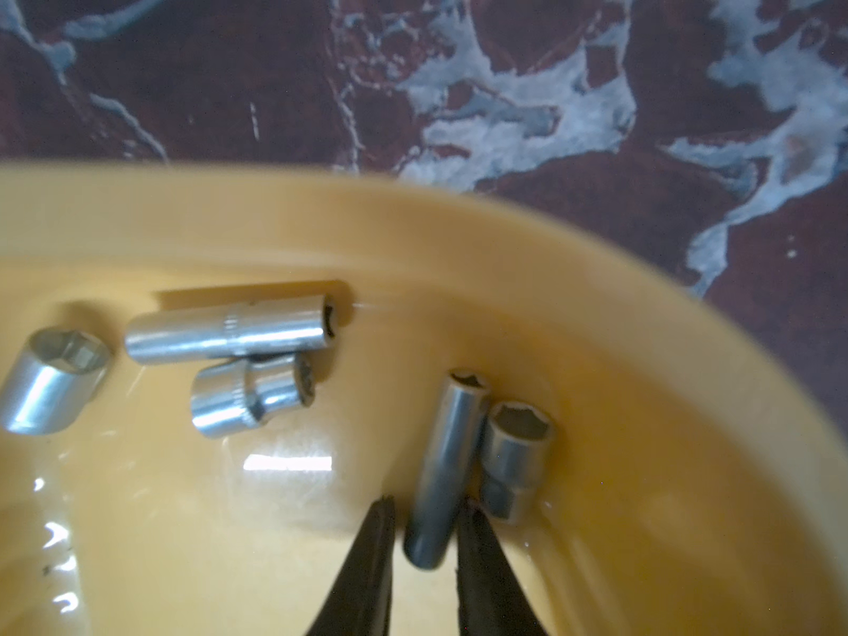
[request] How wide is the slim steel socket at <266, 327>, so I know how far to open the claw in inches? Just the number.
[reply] 0.4
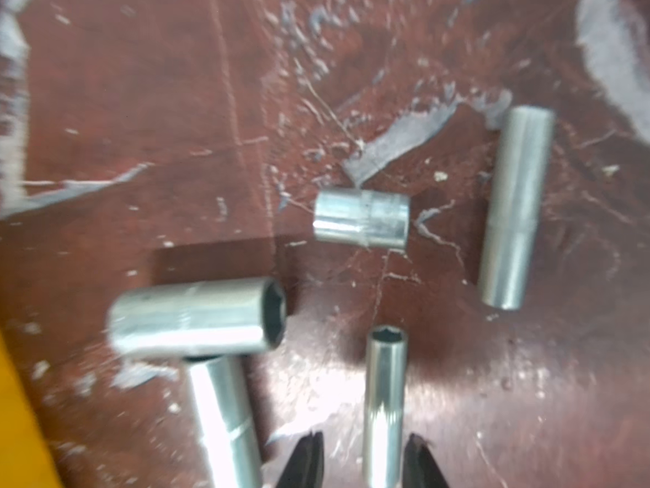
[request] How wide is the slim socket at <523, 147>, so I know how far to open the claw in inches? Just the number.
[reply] 0.5
